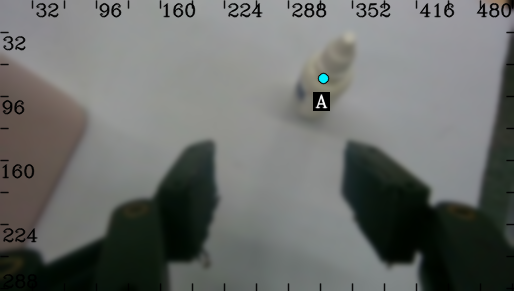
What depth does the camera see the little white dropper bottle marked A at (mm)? Approximately 156 mm.
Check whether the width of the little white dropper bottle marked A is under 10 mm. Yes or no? No
